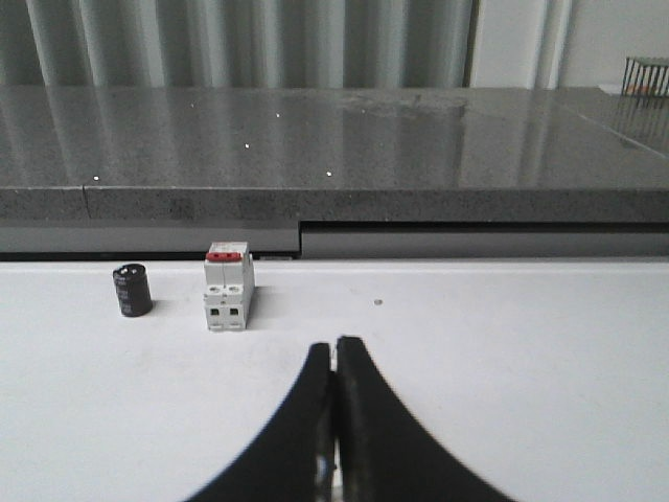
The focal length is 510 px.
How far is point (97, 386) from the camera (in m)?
0.429
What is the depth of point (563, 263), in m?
0.599
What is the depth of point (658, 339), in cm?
47.7
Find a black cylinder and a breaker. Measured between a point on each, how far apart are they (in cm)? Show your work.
Black cylinder: at (131, 282), depth ~ 48.8 cm
Breaker: at (228, 264), depth ~ 47.3 cm
Offset in the image plane ~ 9.6 cm
Depth offset = 48.8 - 47.3 = 1.5 cm
Distance = sqrt(offset in the image plane**2 + depth offset**2) = sqrt(9.6**2 + 1.5**2) = 9.7 cm
